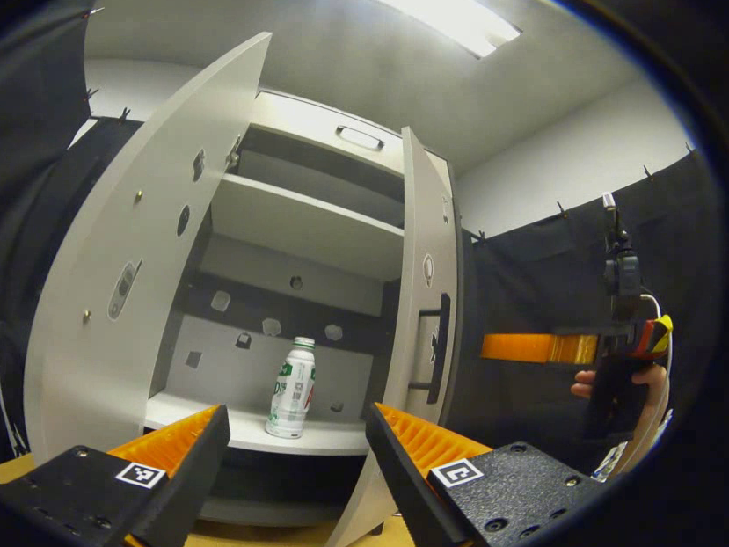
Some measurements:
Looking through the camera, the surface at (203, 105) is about 18 cm away.
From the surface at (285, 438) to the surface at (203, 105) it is 52 cm.
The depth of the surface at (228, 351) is 55 cm.
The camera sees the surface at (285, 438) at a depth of 38 cm.
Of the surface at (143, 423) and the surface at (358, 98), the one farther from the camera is the surface at (358, 98).
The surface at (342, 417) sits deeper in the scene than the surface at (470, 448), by 55 cm.
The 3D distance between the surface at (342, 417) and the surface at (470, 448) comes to 65 cm.
